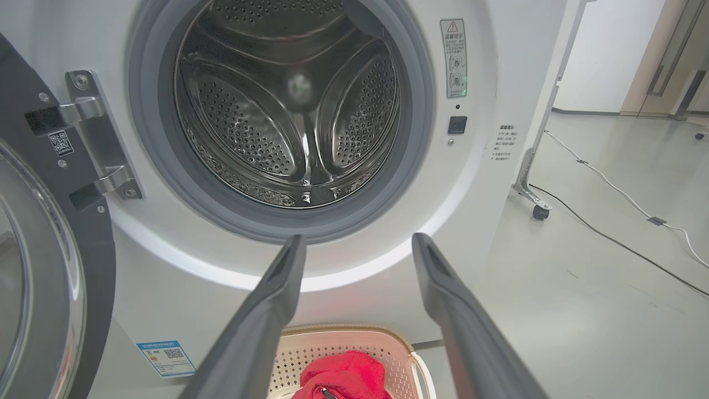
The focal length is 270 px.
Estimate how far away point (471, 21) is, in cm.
27.1
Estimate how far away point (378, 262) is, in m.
0.41
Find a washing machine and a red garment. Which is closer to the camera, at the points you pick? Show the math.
Washing machine: at (166, 197), depth ≈ 31.9 cm
Red garment: at (348, 373), depth ≈ 35.3 cm
Comparison: 31.9 < 35.3
Closer: washing machine
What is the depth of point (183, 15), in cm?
23.8
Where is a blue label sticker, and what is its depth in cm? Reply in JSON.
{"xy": [163, 352], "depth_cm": 42.4}
